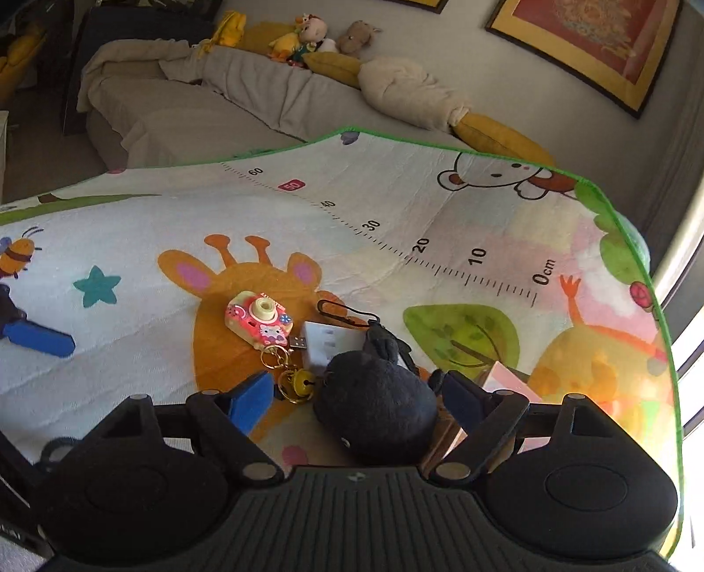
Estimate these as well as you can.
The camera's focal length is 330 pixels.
Please give distance of point [500, 214] from the black plush toy at [376, 409]. (in cm) Just the number.
=> 40.7
The white adapter at [328, 346] vs the black plush toy at [376, 409]: is the first one nearer the camera? Answer yes or no.
=> No
How far do you reckon point [408, 327] is from the white adapter at [328, 346] (cm)? Just the number.
=> 14.8
Guess how far point [306, 360] is from the lens. (in cm) Just the number.
=> 25.6
how far between point [176, 244] and point [306, 360]
(in cm) Just the number.
=> 18.2
what depth is point [431, 188] at
(in cm) Just the number.
=> 58.2
